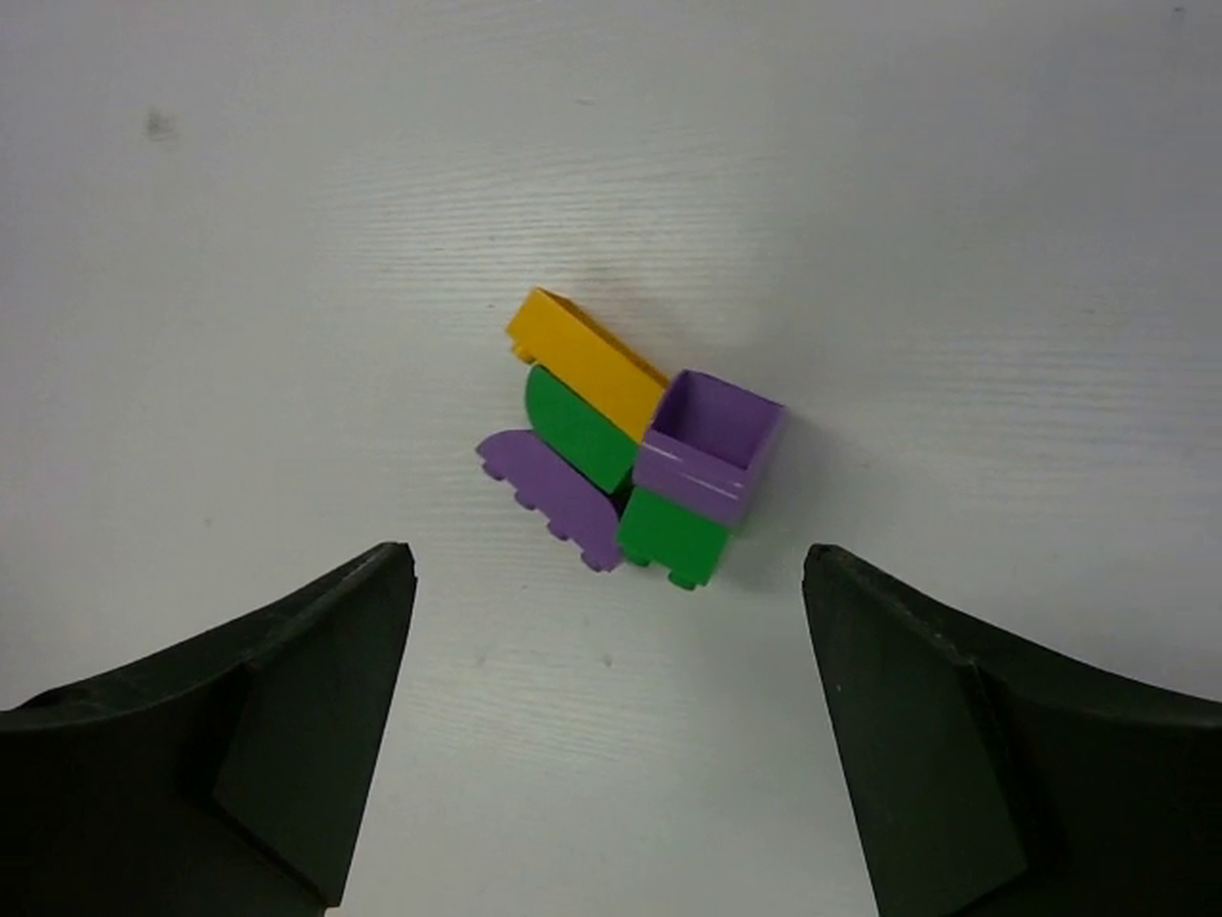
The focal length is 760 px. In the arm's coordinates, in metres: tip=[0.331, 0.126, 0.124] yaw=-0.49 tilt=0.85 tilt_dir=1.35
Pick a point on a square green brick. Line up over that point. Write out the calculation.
Square green brick: at (673, 533)
Where the gripper would land: (683, 516)
Offset right in the image ~ -0.004 m
Offset up in the image ~ -0.005 m
Image right, in the arm's axes = (cos(yaw), sin(yaw)) = (cos(-0.49), sin(-0.49)) = (0.882, -0.471)
Image up, in the arm's axes = (-sin(yaw), cos(yaw)) = (0.471, 0.882)
Move = offset right * image right + offset up * image up = -0.004 * (0.882, -0.471) + (-0.005) * (0.471, 0.882) = (-0.006, -0.003) m
Goal = tip + move = (0.331, 0.126) + (-0.006, -0.003) = (0.325, 0.123) m
Length of the move = sqrt((-0.006)**2 + (-0.003)**2) = 0.007 m
Already lined up (within 0.02 m)? 0.007 < 0.02, so yes
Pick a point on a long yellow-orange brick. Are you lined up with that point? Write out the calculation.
Long yellow-orange brick: at (583, 362)
Where the gripper would land: (683, 516)
Offset right in the image ~ -0.036 m
Offset up in the image ~ 0.046 m
Image right, in the arm's axes = (cos(yaw), sin(yaw)) = (cos(-0.49), sin(-0.49)) = (0.882, -0.471)
Image up, in the arm's axes = (-sin(yaw), cos(yaw)) = (0.471, 0.882)
Move = offset right * image right + offset up * image up = -0.036 * (0.882, -0.471) + 0.046 * (0.471, 0.882) = (-0.010, 0.058) m
Goal = tip + move = (0.331, 0.126) + (-0.010, 0.058) = (0.321, 0.184) m
Length of the move = sqrt((-0.010)**2 + 0.058**2) = 0.059 m
Lined up (within 0.02 m)? 0.059 >= 0.02, so no
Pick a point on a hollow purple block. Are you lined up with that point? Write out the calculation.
Hollow purple block: at (707, 440)
Where the gripper would land: (683, 516)
Offset right in the image ~ 0.009 m
Offset up in the image ~ 0.022 m
Image right, in the arm's axes = (cos(yaw), sin(yaw)) = (cos(-0.49), sin(-0.49)) = (0.882, -0.471)
Image up, in the arm's axes = (-sin(yaw), cos(yaw)) = (0.471, 0.882)
Move = offset right * image right + offset up * image up = 0.009 * (0.882, -0.471) + 0.022 * (0.471, 0.882) = (0.018, 0.015) m
Goal = tip + move = (0.331, 0.126) + (0.018, 0.015) = (0.349, 0.141) m
Length of the move = sqrt(0.018**2 + 0.015**2) = 0.023 m
Lined up (within 0.02 m)? 0.023 >= 0.02, so no
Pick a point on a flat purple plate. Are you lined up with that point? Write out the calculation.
Flat purple plate: at (550, 493)
Where the gripper would land: (683, 516)
Offset right in the image ~ -0.048 m
Offset up in the image ~ 0.004 m
Image right, in the arm's axes = (cos(yaw), sin(yaw)) = (cos(-0.49), sin(-0.49)) = (0.882, -0.471)
Image up, in the arm's axes = (-sin(yaw), cos(yaw)) = (0.471, 0.882)
Move = offset right * image right + offset up * image up = -0.048 * (0.882, -0.471) + 0.004 * (0.471, 0.882) = (-0.040, 0.026) m
Goal = tip + move = (0.331, 0.126) + (-0.040, 0.026) = (0.291, 0.152) m
Length of the move = sqrt((-0.040)**2 + 0.026**2) = 0.048 m
Lined up (within 0.02 m)? 0.048 >= 0.02, so no
